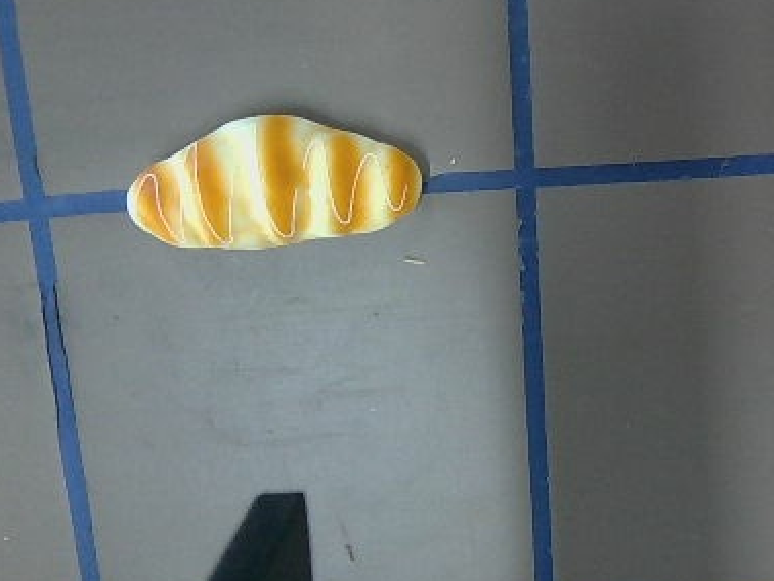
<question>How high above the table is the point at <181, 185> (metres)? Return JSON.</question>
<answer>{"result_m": 0.031}</answer>
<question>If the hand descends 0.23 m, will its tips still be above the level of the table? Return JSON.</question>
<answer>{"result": true}</answer>
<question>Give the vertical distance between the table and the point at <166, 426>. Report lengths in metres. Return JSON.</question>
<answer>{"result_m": 0.000}</answer>
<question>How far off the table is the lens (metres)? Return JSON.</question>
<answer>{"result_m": 0.478}</answer>
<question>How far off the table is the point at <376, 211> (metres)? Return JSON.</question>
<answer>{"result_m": 0.025}</answer>
